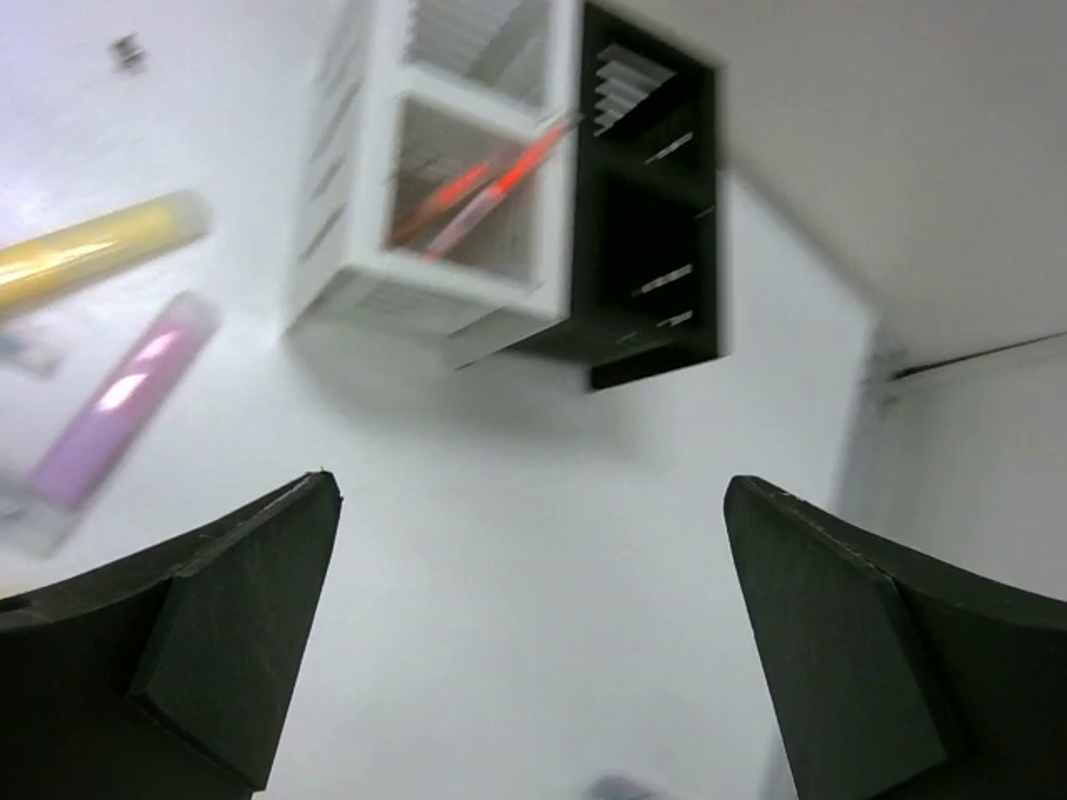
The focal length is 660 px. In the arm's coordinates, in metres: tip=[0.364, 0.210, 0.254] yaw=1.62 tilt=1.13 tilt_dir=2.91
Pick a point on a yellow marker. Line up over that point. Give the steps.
Yellow marker: at (90, 249)
Spot straight below the gripper: (304, 513)
Gap right in the image ≈ -0.114 m
Gap up in the image ≈ 0.127 m
Image right, in the arm's axes = (cos(yaw), sin(yaw)) = (cos(1.62), sin(1.62)) = (-0.049, 0.999)
Image up, in the arm's axes = (-sin(yaw), cos(yaw)) = (-0.999, -0.049)
Move = gap right × image right + gap up × image up = -0.114 × (-0.049, 0.999) + 0.127 × (-0.999, -0.049) = (-0.121, -0.120) m
Target = tip + move = (0.364, 0.210) + (-0.121, -0.120) = (0.243, 0.090) m
Distance to move = √((-0.121)² + (-0.120)²) = 0.170 m
Already lined up (within 0.02 m)? 0.170 ≥ 0.02, so no
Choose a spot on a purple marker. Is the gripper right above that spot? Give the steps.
Purple marker: at (135, 390)
Spot straight below the gripper: (304, 513)
Gap right in the image ≈ -0.087 m
Gap up in the image ≈ 0.058 m
Image right, in the arm's axes = (cos(yaw), sin(yaw)) = (cos(1.62), sin(1.62)) = (-0.049, 0.999)
Image up, in the arm's axes = (-sin(yaw), cos(yaw)) = (-0.999, -0.049)
Move = gap right × image right + gap up × image up = -0.087 × (-0.049, 0.999) + 0.058 × (-0.999, -0.049) = (-0.054, -0.090) m
Target = tip + move = (0.364, 0.210) + (-0.054, -0.090) = (0.310, 0.120) m
Distance to move = √((-0.054)² + (-0.090)²) = 0.105 m
Lined up (within 0.02 m)? 0.105 ≥ 0.02, so no
